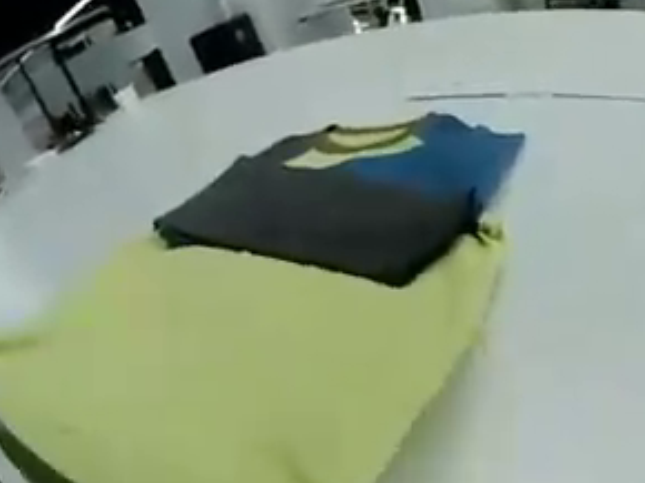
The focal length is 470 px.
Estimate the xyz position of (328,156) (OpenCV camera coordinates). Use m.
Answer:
(0.005, -0.085, 0.470)

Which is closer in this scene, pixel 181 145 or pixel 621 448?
pixel 621 448

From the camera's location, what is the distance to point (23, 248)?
0.71 metres

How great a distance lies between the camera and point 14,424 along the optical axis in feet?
0.85

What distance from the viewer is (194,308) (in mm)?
314

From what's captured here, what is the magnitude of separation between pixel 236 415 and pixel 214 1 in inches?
125.05

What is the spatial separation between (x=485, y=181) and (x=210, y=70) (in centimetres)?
284.8

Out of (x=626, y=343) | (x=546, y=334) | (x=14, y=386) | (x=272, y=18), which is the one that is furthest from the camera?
(x=272, y=18)

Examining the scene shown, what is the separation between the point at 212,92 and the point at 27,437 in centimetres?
100.9

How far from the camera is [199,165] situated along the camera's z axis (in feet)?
2.08

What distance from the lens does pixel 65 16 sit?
500.7 centimetres

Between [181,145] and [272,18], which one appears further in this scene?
[272,18]

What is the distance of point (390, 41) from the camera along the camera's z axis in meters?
0.94

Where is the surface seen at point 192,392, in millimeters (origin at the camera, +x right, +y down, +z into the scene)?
(-70, 78, 234)

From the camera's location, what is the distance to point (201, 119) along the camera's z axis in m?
0.89

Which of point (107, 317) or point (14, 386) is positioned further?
point (107, 317)

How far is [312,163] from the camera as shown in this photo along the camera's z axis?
1.530ft

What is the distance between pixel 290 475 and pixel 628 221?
0.25 metres

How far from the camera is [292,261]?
1.067 feet

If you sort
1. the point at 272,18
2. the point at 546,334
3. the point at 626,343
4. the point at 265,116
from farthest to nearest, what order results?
the point at 272,18 > the point at 265,116 > the point at 546,334 > the point at 626,343

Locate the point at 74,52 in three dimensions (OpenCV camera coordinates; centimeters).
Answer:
(-320.2, -263.2, 526.2)

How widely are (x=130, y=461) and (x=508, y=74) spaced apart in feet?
1.91

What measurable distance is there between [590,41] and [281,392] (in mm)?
710
